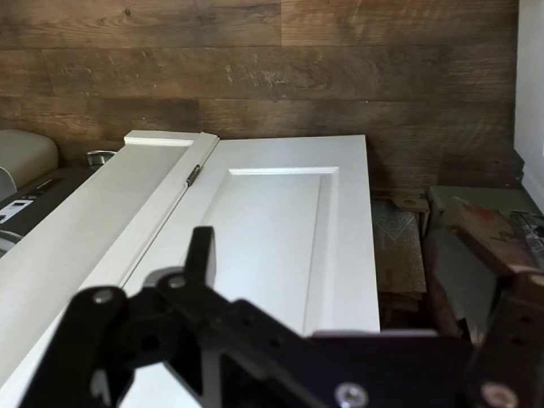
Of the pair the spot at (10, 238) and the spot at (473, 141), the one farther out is the spot at (473, 141).
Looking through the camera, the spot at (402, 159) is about 1.32 meters away.
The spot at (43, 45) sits 1.33 meters from the camera.
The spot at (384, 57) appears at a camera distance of 1.18 meters.
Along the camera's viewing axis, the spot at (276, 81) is 1.26 meters out.
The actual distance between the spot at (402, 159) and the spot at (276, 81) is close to 0.46 meters.
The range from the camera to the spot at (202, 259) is 0.13 meters.
